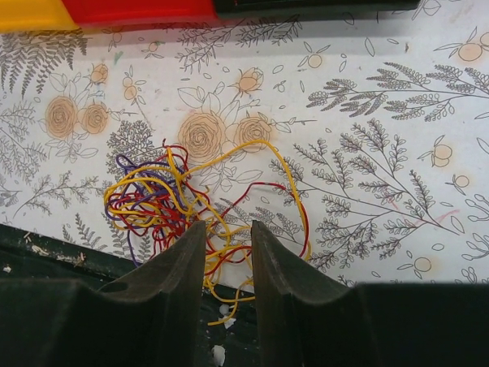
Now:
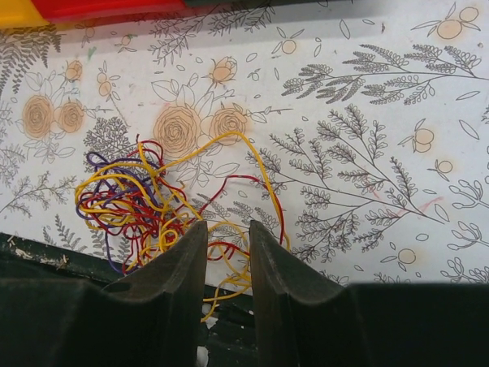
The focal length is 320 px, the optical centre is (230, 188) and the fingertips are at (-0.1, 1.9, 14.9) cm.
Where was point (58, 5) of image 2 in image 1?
[91, 11]
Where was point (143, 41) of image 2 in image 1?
[170, 48]
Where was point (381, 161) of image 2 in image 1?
[400, 174]
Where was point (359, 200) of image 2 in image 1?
[378, 210]
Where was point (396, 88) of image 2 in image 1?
[418, 105]
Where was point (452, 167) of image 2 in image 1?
[469, 182]
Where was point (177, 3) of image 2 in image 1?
[210, 15]
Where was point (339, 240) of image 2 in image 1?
[358, 247]
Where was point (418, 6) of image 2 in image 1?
[441, 29]
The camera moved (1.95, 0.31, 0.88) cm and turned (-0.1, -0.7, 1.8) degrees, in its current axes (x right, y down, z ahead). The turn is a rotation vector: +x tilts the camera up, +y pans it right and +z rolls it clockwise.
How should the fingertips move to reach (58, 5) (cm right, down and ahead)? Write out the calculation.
Same point in image 1: (91, 11)
Lens distortion: small
With the camera's turn undone = (91, 11) rotated by (0.1, 0.7, -1.8) degrees = (90, 16)
Parallax in x = 90 − 58 = 32 px
Pixels from centre = 90 − 230 = -140 px
Depth = (focal length × move right − pixels from centre × move ahead) ÷ parallax = (320 × 1.95 − (-140) × 0.88) ÷ 32 = (624 − (-123.2)) ÷ 32 = 747.2 ÷ 32 = 23.4 cm
Right of the camera ≈ -12.8 cm
Down from the camera ≈ -13.7 cm
Offset = (right, down, depth) − fingertips = (-12.8, -13.7, 23.4) − (-0.1, 1.9, 14.9) = (-12.7, -15.6, 8.5) cm
Between the fingers? no
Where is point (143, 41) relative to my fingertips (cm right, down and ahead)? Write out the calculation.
Same point in image 1: (170, 48)
Lens distortion: small
With the camera's turn undone = (170, 48) rotated by (0.1, 0.7, -1.8) degrees = (170, 50)
Parallax in x = 170 − 143 = 27 px
Pixels from centre = 170 − 230 = -60 px
Depth = (focal length × move right − pixels from centre × move ahead) ÷ parallax = (320 × 1.95 − (-60) × 0.88) ÷ 27 = (624 − (-52.8)) ÷ 27 = 676.8 ÷ 27 = 25.1 cm
Right of the camera ≈ -6.9 cm
Down from the camera ≈ -11.7 cm
Offset = (right, down, depth) − fingertips = (-6.9, -11.7, 25.1) − (-0.1, 1.9, 14.9) = (-6.8, -13.6, 10.2) cm
Between the fingers? no
